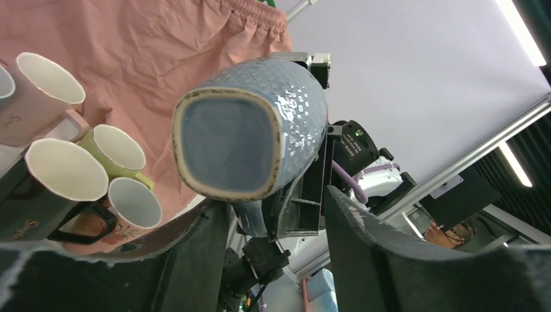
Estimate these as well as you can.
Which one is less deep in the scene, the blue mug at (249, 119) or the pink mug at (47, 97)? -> the blue mug
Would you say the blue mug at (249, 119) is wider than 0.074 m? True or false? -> false
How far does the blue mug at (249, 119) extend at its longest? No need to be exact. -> 0.07 m
